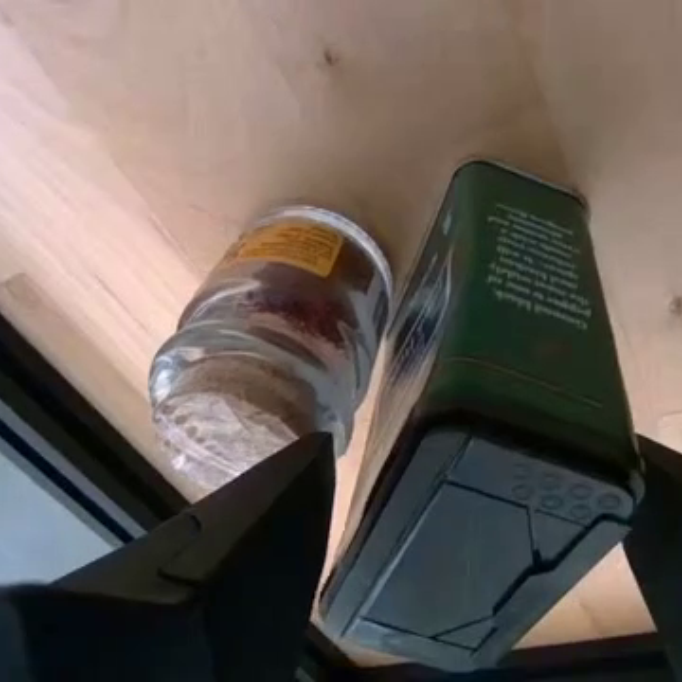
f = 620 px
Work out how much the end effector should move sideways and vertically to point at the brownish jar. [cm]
Lining the jaws up with the brownish jar requires a translation of 4 cm left and 2 cm up.
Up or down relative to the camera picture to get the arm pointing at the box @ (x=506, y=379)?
As shown by the wrist cam, the gripper reaches the box in aim by moving up.
